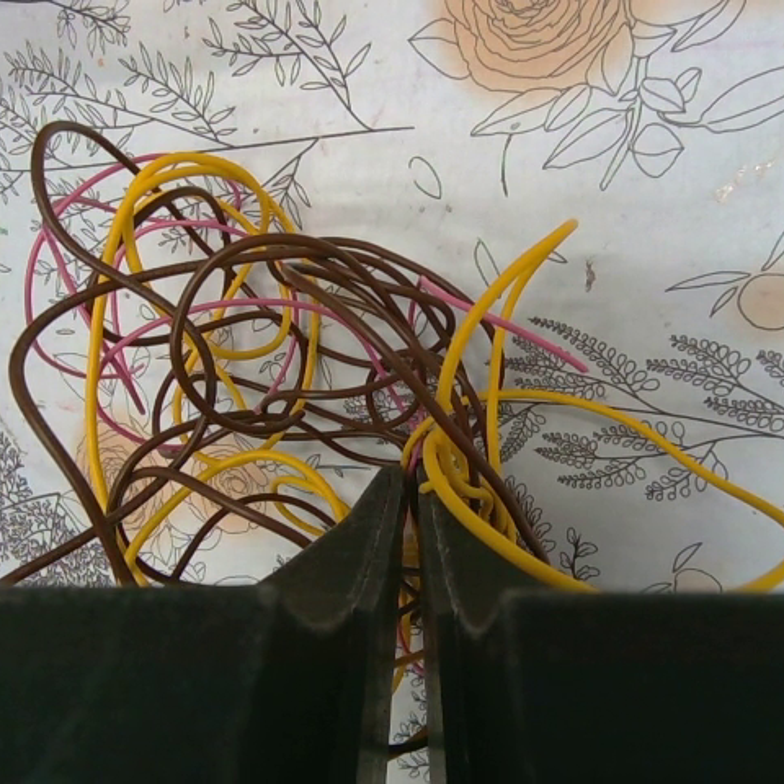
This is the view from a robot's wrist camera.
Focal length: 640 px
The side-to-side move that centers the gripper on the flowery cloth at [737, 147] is 6 centimeters right.
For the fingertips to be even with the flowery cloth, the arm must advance 3 centimeters.
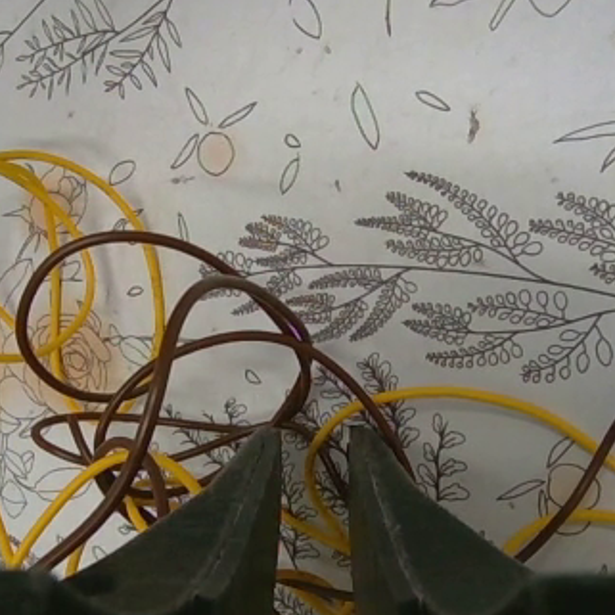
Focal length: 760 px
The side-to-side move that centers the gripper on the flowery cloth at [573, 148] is 5 centimeters right.
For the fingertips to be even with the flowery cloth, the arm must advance 3 centimeters.
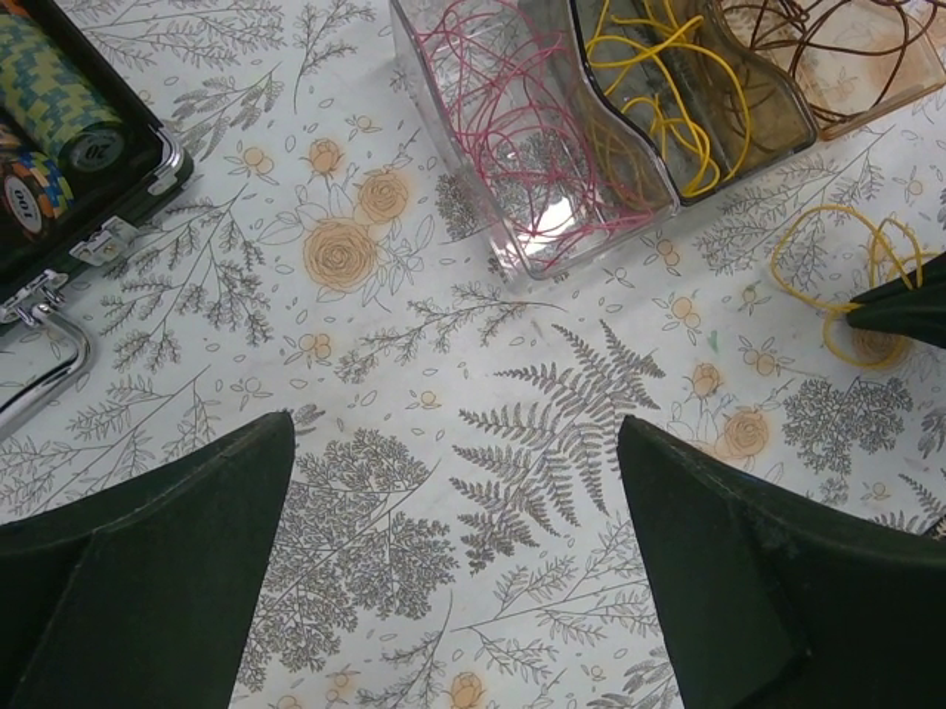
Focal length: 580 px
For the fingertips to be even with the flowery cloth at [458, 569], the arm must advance 3 centimeters.
